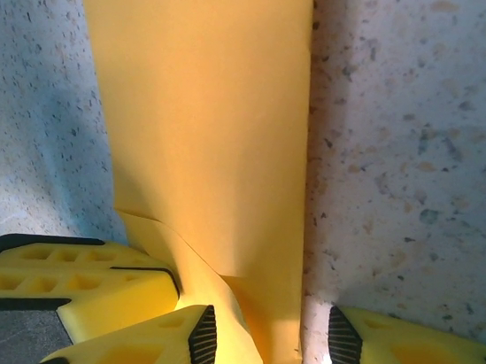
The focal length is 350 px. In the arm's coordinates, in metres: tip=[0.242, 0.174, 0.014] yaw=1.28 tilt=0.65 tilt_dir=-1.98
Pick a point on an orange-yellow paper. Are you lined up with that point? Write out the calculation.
Orange-yellow paper: pixel (203, 57)
Where the gripper would land, going straight down: (288, 307)
Gap right in the image ~ -0.026 m
Gap up in the image ~ 0.066 m
Image right, in the arm's axes = (cos(yaw), sin(yaw)) = (cos(1.28), sin(1.28)) = (0.287, 0.958)
Image up, in the arm's axes = (-sin(yaw), cos(yaw)) = (-0.958, 0.287)
Move = gap right * image right + gap up * image up = -0.026 * (0.287, 0.958) + 0.066 * (-0.958, 0.287) = (-0.071, -0.006) m
New position = tip + move = (0.242, 0.174) + (-0.071, -0.006) = (0.171, 0.168) m
Distance to move = sqrt((-0.071)**2 + (-0.006)**2) = 0.071 m
Lined up (within 0.02 m)? 0.071 >= 0.02, so no
